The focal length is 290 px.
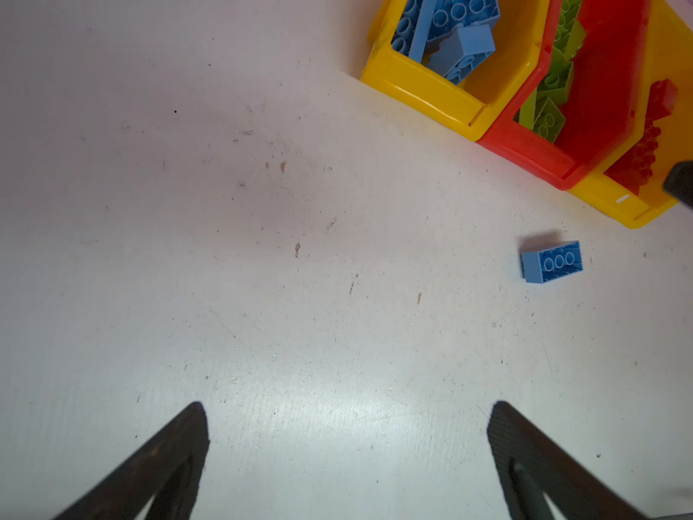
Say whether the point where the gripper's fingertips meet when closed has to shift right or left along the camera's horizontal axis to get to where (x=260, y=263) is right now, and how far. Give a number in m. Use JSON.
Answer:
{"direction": "left", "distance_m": 0.067}

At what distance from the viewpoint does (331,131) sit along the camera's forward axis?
0.250 m

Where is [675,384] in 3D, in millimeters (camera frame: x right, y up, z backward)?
(466, -165, -410)

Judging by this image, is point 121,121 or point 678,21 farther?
point 678,21

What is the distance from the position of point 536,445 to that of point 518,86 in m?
0.249

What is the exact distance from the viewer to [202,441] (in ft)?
0.308

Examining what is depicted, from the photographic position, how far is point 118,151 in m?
0.201

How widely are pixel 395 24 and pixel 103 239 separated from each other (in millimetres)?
246

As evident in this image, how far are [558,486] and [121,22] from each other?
1.044ft

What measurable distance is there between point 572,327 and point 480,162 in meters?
0.217

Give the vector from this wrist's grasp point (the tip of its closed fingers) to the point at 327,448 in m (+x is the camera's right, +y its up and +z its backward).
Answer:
(-0.016, -0.098, -0.152)

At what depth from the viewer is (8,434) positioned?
0.183 meters

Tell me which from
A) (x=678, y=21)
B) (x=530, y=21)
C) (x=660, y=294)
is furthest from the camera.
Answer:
(x=660, y=294)

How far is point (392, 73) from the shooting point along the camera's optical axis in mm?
226

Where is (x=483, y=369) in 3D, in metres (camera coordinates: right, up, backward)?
(0.141, -0.105, -0.300)

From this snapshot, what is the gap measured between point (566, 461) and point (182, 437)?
9.9 centimetres

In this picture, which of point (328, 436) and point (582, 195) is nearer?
point (328, 436)

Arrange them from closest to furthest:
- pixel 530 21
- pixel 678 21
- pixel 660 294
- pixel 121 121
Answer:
pixel 121 121 → pixel 530 21 → pixel 678 21 → pixel 660 294

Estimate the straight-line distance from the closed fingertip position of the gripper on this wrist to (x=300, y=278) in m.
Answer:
0.155

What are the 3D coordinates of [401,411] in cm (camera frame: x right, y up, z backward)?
(5.1, -13.0, -26.9)

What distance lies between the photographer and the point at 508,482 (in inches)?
3.32

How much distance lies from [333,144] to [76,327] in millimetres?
222

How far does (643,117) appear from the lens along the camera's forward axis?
10.14 inches

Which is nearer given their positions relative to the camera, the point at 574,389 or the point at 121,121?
the point at 121,121

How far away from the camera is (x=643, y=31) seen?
10.50 inches

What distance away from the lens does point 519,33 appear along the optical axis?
237 millimetres

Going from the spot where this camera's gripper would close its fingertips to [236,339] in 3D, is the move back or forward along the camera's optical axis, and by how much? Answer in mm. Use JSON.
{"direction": "forward", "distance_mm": 130}
